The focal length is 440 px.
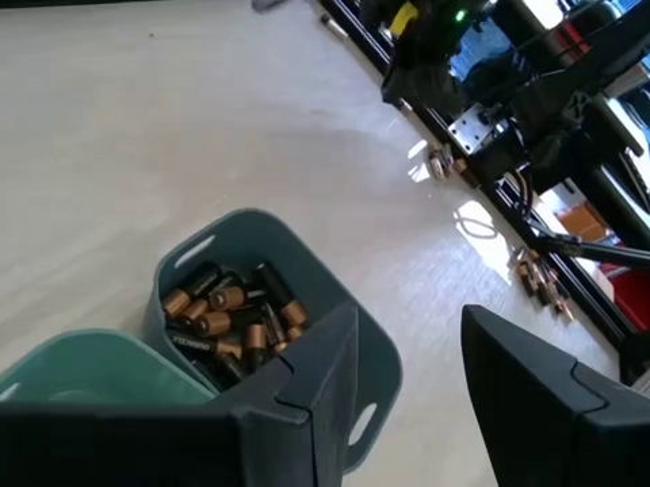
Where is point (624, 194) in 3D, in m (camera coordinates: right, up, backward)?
(0.623, 0.103, -0.864)

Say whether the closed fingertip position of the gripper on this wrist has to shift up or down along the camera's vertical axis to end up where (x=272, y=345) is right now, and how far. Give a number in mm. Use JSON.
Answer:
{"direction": "down", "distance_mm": 48}

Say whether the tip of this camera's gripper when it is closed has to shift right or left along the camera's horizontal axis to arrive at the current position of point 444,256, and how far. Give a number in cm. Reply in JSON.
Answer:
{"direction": "right", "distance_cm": 11.8}

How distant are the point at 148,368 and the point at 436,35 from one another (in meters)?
0.371

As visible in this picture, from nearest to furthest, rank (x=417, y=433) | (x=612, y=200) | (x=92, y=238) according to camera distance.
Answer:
1. (x=92, y=238)
2. (x=417, y=433)
3. (x=612, y=200)

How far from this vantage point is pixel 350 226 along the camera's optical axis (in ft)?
1.381

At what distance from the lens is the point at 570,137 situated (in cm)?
86.0

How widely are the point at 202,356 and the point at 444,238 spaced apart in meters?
0.331

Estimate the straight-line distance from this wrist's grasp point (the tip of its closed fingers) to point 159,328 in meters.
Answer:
0.159

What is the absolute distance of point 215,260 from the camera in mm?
292

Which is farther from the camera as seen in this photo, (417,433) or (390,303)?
(390,303)

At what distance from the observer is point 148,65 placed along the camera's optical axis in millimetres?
375

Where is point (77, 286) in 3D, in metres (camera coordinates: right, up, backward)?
(-0.141, -0.024, -0.260)

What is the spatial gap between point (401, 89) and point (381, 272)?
0.683ft

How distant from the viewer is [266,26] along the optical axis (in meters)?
0.506

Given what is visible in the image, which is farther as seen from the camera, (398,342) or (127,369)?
(398,342)

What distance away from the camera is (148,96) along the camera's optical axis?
0.358 m

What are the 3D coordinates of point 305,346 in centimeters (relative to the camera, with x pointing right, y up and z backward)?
(-0.3, -1.9, -7.9)

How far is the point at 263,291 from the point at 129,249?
88 mm

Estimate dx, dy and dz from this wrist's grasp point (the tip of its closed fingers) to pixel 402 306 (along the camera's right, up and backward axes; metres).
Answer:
(0.055, -0.039, -0.300)

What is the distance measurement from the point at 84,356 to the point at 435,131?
0.541 meters

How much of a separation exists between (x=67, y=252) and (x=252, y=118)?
0.211 metres

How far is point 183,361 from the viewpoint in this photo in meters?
0.229

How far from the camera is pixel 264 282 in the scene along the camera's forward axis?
0.302m

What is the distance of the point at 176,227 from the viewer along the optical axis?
0.314 meters

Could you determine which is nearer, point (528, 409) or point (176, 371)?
point (528, 409)

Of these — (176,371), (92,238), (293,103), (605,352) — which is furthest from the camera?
(605,352)
